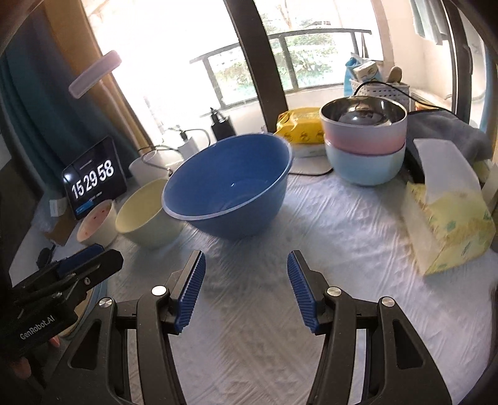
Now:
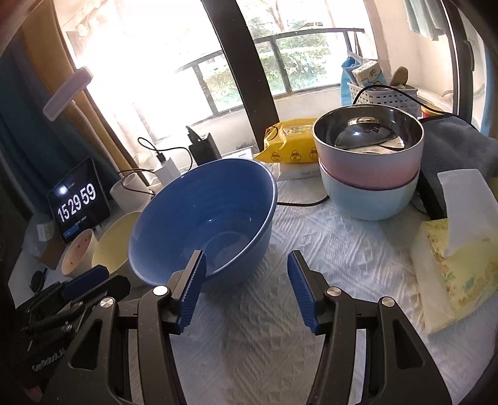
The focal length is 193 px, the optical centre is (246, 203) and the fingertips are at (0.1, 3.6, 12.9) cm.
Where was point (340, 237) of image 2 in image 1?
[341, 199]
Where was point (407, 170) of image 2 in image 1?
[395, 140]
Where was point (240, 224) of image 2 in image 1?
[256, 188]
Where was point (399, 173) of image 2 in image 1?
[388, 142]
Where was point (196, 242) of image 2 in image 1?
[218, 203]
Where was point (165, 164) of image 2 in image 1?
[187, 141]
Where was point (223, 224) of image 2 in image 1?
[241, 189]
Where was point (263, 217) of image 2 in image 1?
[278, 176]
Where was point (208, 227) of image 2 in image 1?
[228, 192]
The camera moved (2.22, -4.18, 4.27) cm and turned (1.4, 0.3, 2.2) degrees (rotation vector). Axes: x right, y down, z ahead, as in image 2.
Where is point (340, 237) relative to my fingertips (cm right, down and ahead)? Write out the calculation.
Same point in image 1: (341, 199)
Lens distortion: too large to triangulate
Depth by eye ≈ 19.2 cm
Right of the camera ≈ 10.3 cm
Down from the camera ≈ 3.8 cm
Offset = (right, down, depth) − fingertips = (10.3, 3.8, 19.2) − (0.1, 3.6, 12.9) = (10.2, 0.2, 6.3) cm
Is that point where the fingertips would close? no
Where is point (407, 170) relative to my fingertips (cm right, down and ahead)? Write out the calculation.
Same point in image 1: (395, 140)
Lens distortion: too large to triangulate
Depth by eye ≈ 11.7 cm
Right of the camera ≈ 13.5 cm
Down from the camera ≈ -2.7 cm
Offset = (right, down, depth) − fingertips = (13.5, -2.7, 11.7) − (0.1, 3.6, 12.9) = (13.4, -6.3, -1.2) cm
Is that point where the fingertips would close? no
